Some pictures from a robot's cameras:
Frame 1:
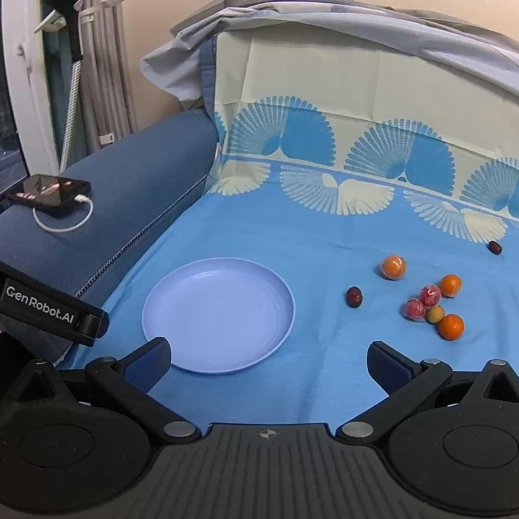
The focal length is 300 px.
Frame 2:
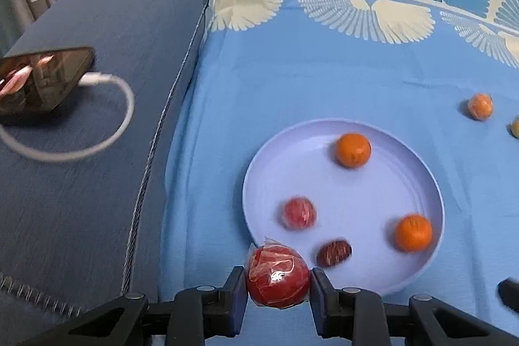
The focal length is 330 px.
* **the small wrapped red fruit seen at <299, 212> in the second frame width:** 1.3 inches
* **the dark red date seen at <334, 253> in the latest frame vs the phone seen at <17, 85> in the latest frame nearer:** the phone
